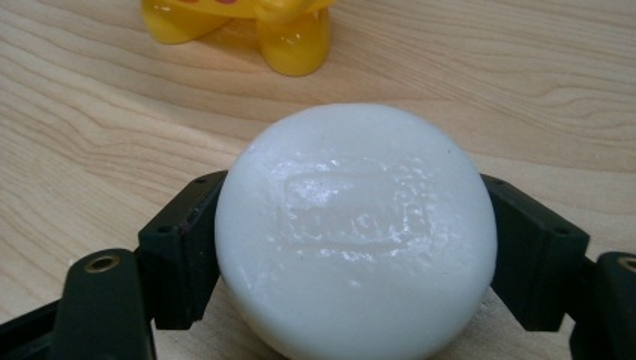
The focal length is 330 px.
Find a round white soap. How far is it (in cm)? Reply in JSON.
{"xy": [356, 236], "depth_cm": 6.5}
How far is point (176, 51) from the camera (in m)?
0.148
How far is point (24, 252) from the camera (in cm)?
10.9
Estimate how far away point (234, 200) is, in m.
0.073
